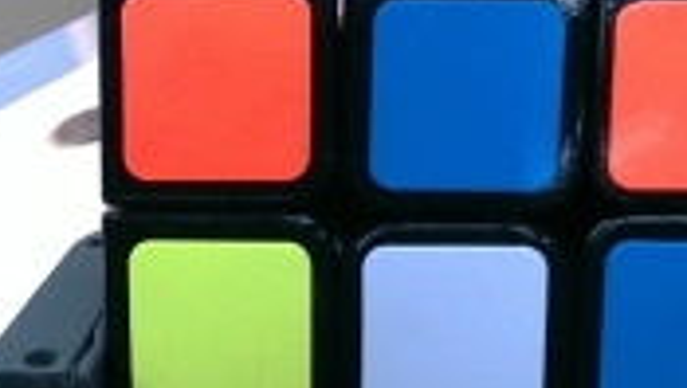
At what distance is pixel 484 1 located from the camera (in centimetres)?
7.2

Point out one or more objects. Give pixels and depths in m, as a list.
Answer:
- cube (461,311): 0.073 m

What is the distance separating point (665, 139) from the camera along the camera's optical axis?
0.073m

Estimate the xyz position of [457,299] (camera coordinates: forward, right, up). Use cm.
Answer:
(7.3, 1.0, -0.9)

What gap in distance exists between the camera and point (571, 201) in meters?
0.074

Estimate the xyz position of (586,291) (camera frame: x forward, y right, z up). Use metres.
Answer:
(0.073, 0.021, -0.008)

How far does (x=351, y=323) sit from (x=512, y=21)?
2.9 cm

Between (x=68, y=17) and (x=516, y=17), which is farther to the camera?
(x=68, y=17)

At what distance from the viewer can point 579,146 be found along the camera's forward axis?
7.3 centimetres

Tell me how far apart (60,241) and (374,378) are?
0.323m

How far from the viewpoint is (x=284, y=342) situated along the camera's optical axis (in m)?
0.073

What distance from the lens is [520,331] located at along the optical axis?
0.073 m

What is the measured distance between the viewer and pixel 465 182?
73 mm

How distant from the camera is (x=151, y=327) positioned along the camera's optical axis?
0.242 ft

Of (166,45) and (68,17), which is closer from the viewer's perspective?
(166,45)

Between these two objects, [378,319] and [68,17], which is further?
[68,17]

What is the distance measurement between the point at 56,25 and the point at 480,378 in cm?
180.7
